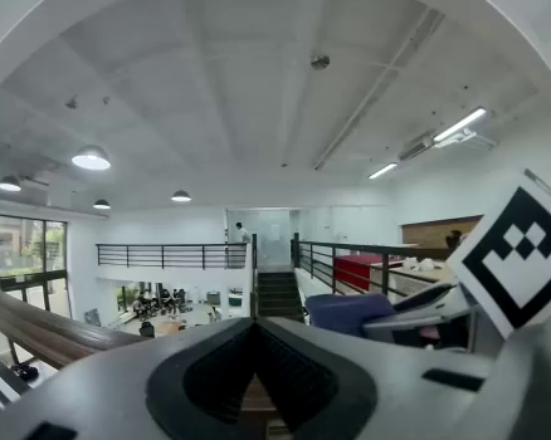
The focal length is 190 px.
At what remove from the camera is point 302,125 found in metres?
4.179

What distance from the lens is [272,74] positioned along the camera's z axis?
268.3 cm

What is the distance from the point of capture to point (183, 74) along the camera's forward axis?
7.835 feet

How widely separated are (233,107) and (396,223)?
6685 millimetres

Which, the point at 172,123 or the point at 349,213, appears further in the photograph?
the point at 349,213

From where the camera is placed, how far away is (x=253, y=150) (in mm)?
5334

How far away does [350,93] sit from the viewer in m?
3.066

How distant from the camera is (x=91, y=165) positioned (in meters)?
1.903

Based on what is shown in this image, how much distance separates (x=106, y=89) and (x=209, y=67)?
6.015 feet

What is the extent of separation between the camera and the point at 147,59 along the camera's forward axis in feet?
6.274

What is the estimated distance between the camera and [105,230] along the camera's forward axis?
239.38 inches

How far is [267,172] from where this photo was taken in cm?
658.7

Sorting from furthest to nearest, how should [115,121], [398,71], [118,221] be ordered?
[118,221] > [115,121] > [398,71]

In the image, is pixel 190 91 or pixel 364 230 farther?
pixel 364 230

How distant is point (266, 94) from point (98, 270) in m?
8.743

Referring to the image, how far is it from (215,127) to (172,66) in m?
1.852

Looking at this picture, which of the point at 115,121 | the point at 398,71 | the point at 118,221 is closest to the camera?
the point at 398,71

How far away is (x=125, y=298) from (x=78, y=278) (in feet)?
11.782

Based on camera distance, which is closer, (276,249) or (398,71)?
(398,71)

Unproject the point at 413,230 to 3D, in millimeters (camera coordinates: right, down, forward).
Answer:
(4673, 333, 5831)

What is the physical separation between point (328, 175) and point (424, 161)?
314.2 cm

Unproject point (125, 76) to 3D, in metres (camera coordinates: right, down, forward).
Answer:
(-2.265, -2.300, 2.028)

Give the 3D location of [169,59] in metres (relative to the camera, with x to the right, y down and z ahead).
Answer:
(-1.466, -2.360, 2.036)
